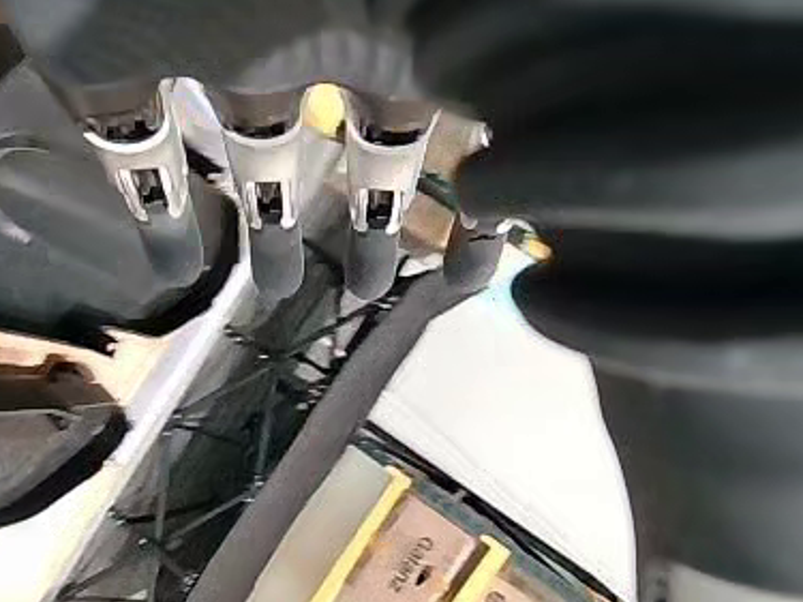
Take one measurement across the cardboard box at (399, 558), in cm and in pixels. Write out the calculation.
True size ≈ 27.2 cm
Edges: (373, 540), (446, 592)
Size in pixels = √((446 - 373)² + (592 - 540)²) = 90 px
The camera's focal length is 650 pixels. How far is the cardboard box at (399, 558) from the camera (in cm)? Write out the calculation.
Distance = focal length · true size / size in pixels = 650 · 27.2 / 90 = 196.4 cm
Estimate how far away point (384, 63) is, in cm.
6.6
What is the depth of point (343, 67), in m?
0.069
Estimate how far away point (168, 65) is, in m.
0.071
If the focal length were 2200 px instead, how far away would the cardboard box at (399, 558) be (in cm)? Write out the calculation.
Distance = focal length · true size / size in pixels = 2200 · 27.2 / 90 = 664.9 cm
